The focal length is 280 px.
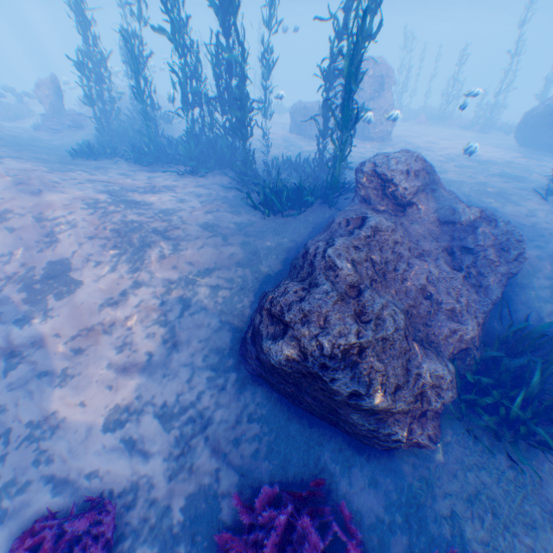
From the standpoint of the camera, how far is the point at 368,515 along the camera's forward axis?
3844mm

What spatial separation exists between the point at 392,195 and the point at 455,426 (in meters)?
4.79

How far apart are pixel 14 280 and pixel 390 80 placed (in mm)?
20060

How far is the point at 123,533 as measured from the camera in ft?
13.0

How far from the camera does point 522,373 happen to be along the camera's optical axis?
4758 mm

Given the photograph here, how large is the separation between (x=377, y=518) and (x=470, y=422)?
7.45 ft

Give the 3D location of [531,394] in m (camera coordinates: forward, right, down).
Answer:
(4.66, 4.30, 1.99)

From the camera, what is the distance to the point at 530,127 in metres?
16.0

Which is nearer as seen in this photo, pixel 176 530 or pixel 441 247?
pixel 176 530

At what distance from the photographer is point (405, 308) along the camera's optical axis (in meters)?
4.92

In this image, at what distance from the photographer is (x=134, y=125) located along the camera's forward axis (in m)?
14.2

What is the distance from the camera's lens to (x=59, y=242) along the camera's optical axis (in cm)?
646

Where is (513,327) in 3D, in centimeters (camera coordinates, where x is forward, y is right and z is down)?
(502, 430, 93)

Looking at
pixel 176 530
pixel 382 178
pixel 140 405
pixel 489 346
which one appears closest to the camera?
pixel 176 530

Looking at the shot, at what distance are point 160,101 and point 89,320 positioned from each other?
25.5 meters

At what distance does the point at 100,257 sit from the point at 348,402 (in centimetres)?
601

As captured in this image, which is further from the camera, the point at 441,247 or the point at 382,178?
the point at 382,178

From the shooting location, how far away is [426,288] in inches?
207

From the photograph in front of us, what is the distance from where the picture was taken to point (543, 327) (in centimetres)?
493

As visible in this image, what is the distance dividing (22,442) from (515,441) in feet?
25.6

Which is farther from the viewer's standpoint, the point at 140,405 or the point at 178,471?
the point at 140,405

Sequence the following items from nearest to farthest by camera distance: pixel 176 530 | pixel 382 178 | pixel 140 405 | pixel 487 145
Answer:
pixel 176 530 < pixel 140 405 < pixel 382 178 < pixel 487 145

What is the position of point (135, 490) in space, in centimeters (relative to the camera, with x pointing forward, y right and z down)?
(425, -217, 329)
